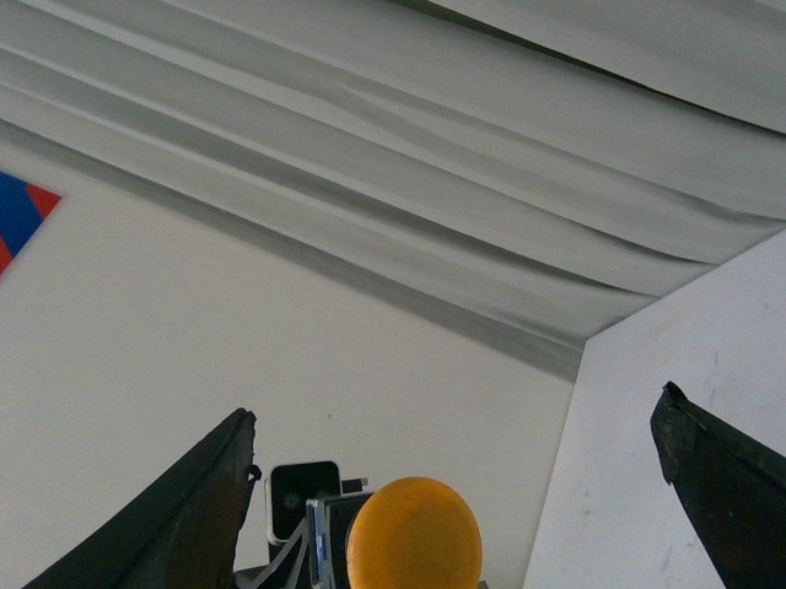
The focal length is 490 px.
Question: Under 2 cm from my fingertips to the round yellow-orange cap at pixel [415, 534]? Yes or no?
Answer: no

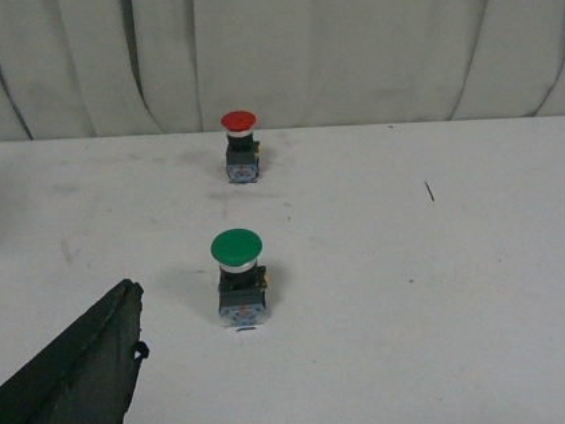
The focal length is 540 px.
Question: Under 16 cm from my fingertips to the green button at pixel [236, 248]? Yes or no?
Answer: no

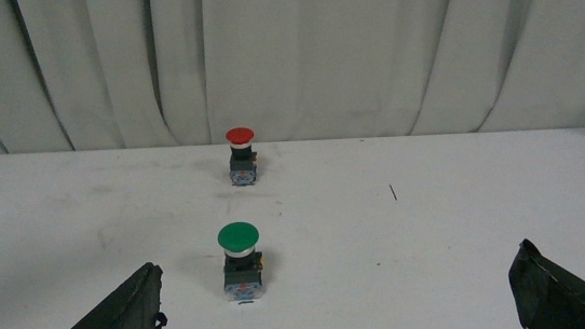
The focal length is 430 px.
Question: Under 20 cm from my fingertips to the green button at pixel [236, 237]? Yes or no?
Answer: no

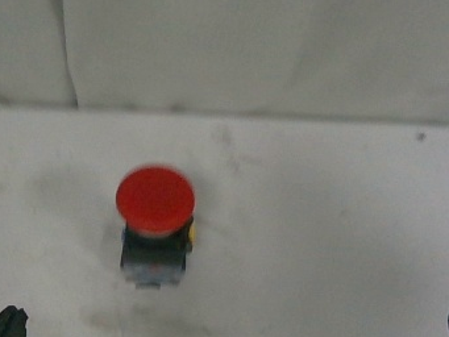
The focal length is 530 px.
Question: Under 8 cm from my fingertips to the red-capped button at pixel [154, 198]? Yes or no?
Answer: no

